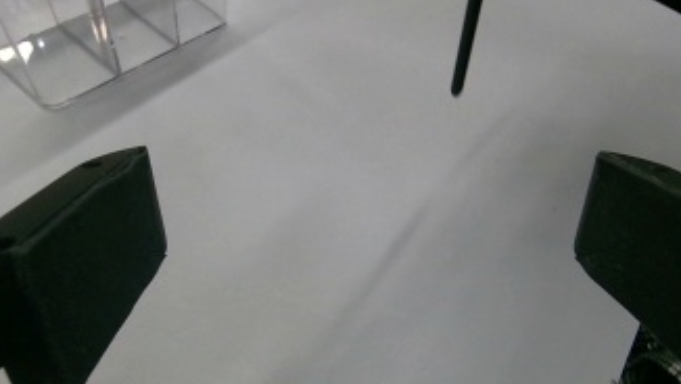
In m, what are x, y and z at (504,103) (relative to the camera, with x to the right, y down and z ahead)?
(0.115, -0.062, 0.319)

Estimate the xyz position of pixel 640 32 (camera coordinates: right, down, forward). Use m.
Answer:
(0.275, -0.146, 0.416)

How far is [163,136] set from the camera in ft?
0.808

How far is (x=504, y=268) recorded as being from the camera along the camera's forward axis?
23.9 cm

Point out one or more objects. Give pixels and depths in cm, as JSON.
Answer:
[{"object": "organiser", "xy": [101, 24], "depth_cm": 23.3}]

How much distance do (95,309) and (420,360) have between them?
161mm

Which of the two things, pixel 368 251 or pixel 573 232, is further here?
pixel 573 232

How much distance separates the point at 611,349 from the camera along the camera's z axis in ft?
0.731

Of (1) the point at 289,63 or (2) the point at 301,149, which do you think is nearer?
(2) the point at 301,149

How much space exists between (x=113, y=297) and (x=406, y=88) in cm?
26.1

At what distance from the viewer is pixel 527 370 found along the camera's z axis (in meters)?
0.208

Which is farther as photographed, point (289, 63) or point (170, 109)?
point (289, 63)

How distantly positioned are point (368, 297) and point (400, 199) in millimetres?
63

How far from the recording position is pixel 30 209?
0.217 ft

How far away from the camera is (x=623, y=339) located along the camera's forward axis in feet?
0.746

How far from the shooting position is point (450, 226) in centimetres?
24.8

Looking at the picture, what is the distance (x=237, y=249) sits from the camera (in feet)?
0.708

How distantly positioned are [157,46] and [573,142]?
0.909 feet
